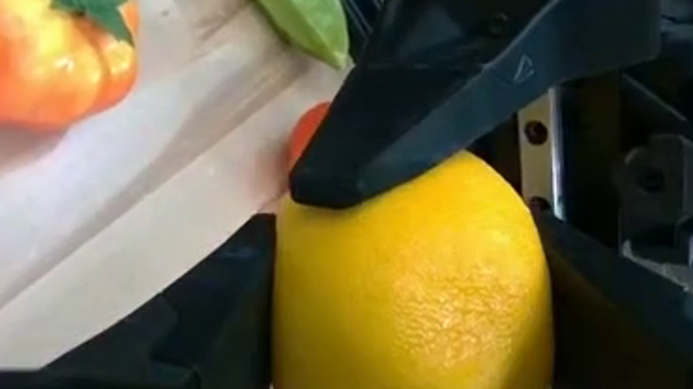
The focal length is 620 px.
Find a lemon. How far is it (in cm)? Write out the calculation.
Position in the image: (412, 311)
Endpoints: (274, 316), (549, 316)
Size in the image = 549 − 274 = 275 px
True size ≈ 3.8 cm
Depth = focal length × true size / size in the image = 620 × 3.8 / 275 = 8.6 cm
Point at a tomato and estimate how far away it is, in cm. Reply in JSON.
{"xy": [30, 21], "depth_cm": 21.9}
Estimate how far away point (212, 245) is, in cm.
32.1
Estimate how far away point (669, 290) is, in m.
0.076
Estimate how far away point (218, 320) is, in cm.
6.9
